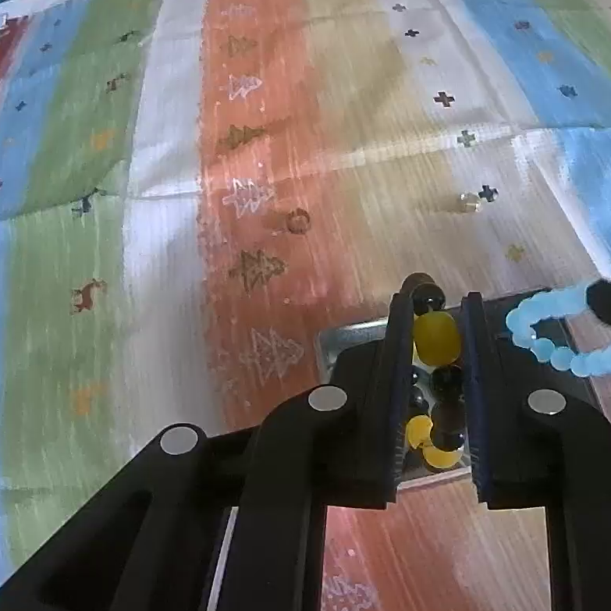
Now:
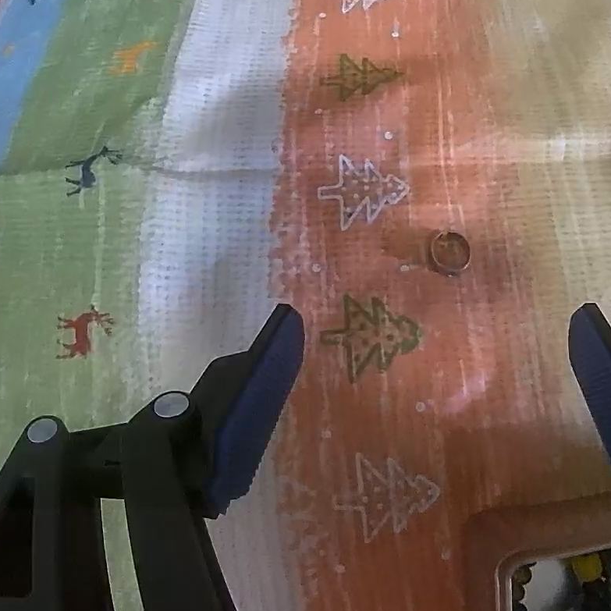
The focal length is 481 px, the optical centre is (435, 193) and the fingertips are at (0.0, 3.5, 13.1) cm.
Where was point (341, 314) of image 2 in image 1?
[239, 261]
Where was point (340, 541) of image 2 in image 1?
[246, 383]
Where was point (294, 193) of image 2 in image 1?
[209, 203]
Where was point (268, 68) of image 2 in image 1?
[188, 137]
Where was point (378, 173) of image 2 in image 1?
[256, 186]
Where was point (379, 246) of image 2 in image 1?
[259, 223]
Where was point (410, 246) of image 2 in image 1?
[277, 221]
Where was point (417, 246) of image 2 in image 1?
[280, 221]
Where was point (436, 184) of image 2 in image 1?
[289, 187]
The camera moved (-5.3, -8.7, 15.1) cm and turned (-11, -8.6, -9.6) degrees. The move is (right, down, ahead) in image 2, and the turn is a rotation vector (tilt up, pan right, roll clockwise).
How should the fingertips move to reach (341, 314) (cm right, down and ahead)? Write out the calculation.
Match in image 1: (239, 261)
Lens distortion: significant, but it mostly cancels in the depth
Without the rotation = (239, 261) rotated by (11, 8.6, 9.6) degrees = (319, 141)
Shift in y = 141 - 314 = -173 px
Pixels from centre = 141 - 193 = -52 px
Depth = (focal length * move down - pixels from centre * move ahead) / shift = (481 * (-8.7) - (-52) * 15.1) / (-173) = (-4184.7 - (-785.2)) / (-173) = -3399.5 / (-173) = 19.7 cm
Right of the camera ≈ -4.0 cm
Down from the camera ≈ 5.2 cm
From the fingertips = (right, down, depth) - fingertips = (-4.0, 5.2, 19.7) - (0.0, 3.5, 13.1) = (-4.0, 1.7, 6.6) cm
Is that point where the fingertips would close? no
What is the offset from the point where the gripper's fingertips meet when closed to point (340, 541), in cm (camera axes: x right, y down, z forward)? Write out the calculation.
Match in image 1: (246, 383)
Lens distortion: too large to triangulate
Estimated depth ≈ 14.8 cm
Right of the camera ≈ -3.7 cm
Down from the camera ≈ 13.5 cm
From the fingertips = (right, down, depth) - fingertips = (-3.7, 13.5, 14.8) - (0.0, 3.5, 13.1) = (-3.7, 10.0, 1.7) cm
Is that point where the fingertips would close? no
